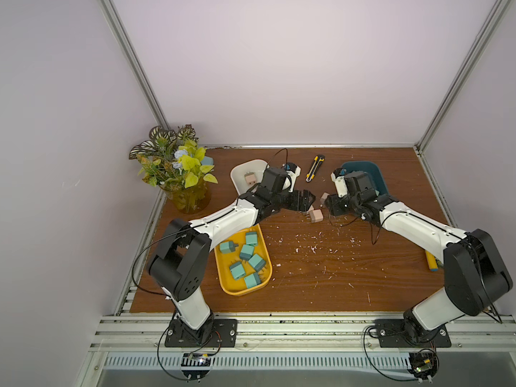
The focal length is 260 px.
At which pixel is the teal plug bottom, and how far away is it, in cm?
(257, 262), 85.3 cm
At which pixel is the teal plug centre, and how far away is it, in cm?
(246, 251), 88.7 cm
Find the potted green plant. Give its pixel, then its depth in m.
(175, 161), 0.848 m
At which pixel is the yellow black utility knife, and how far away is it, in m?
(318, 160), 1.161 m
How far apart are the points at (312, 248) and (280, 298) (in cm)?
19.9
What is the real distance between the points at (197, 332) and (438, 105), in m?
1.167
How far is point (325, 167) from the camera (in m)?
1.148
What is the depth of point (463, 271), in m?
0.439
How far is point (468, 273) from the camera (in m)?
0.440
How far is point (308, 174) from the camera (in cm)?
111.7
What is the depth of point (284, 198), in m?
0.771
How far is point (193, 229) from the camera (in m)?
0.498
